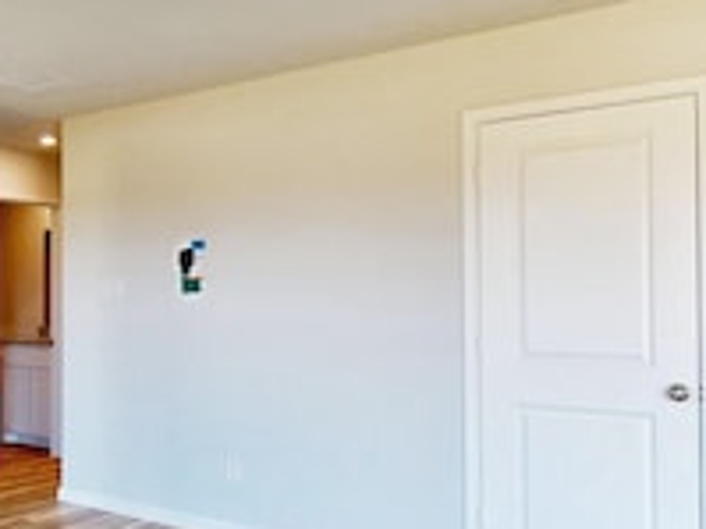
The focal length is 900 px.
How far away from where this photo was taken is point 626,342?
404cm

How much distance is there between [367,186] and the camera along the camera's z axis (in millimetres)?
4566

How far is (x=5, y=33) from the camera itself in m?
3.69

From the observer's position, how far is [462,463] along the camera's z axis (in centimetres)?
429

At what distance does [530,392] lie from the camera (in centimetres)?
418

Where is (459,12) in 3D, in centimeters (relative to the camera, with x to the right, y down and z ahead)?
(36, -101, 396)

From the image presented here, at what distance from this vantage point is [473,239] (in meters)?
4.28

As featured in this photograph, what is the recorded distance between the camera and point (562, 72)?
4145 mm

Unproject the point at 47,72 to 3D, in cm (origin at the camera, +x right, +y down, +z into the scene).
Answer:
(-155, -98, 438)

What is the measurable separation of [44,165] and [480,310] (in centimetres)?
405

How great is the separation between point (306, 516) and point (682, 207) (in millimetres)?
2166

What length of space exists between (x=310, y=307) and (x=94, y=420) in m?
1.69

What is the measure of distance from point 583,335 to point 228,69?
2050 millimetres

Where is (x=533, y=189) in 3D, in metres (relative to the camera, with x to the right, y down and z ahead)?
(0.67, -0.30, 4.19)

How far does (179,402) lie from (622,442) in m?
2.24

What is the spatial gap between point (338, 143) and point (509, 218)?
2.99ft

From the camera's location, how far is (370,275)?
179 inches

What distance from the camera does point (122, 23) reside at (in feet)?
12.2
